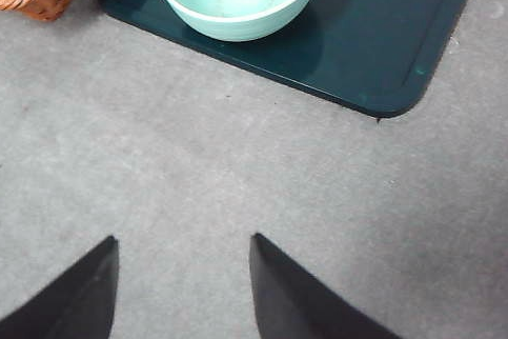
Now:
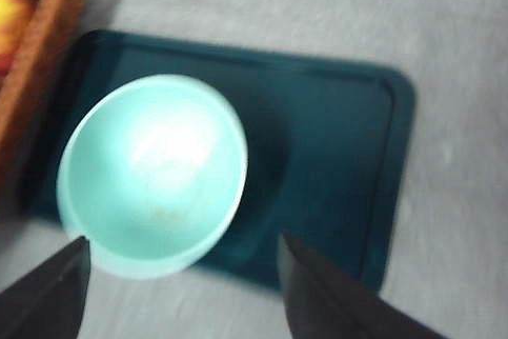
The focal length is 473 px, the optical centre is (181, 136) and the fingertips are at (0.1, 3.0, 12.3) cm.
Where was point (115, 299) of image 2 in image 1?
[169, 83]
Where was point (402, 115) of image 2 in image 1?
out of view
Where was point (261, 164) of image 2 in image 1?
out of view
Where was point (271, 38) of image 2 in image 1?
out of view
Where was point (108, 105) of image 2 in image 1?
out of view
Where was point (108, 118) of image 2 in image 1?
out of view
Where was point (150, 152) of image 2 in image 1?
out of view
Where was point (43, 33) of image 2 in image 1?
out of view
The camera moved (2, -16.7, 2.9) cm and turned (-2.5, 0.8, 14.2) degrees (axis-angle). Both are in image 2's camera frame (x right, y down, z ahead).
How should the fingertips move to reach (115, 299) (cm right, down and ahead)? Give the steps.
In image 1: (169, 83)
Lens distortion: small
Without the rotation = (169, 83) rotated by (2.5, -0.8, -14.2) degrees = (147, 68)
Parallax in y = 68 - 299 = -231 px
Pixels from centre = 68 - 136 = -68 px
Depth = (focal length × move down - pixels from centre × move ahead) / parallax = (473 × (-16.7) - (-68) × 2.9) / (-231) = (-7899.1 - (-197.2)) / (-231) = -7701.9 / (-231) = 33.3 cm
Right of the camera = (x - centre x) × depth / focal length = (115 - 181) × 33.3 / 473 = -4.6 cm
Down from the camera = (y - centre y) × depth / focal length = (299 - 136) × 33.3 / 473 = 11.5 cm
Offset = (right, down, depth) - fingertips = (-4.6, 11.5, 33.3) - (0.1, 3.0, 12.3) = (-4.7, 8.5, 21.0) cm
If I closed now, would that point be between the fingertips? no
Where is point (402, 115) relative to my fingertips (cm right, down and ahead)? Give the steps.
In image 1: out of view, so can't triangulate
Depth ≈ 31.1 cm
Right of the camera = (x - centre x) × depth / focal length = (402 - 181) × 31.1 / 473 = 14.5 cm
Down from the camera = (y - centre y) × depth / focal length = (115 - 136) × 31.1 / 473 = -1.4 cm
Offset = (right, down, depth) - fingertips = (14.5, -1.4, 31.1) - (0.1, 3.0, 12.3) = (14.4, -4.4, 18.8) cm
If I closed now, would that point be between the fingertips? no
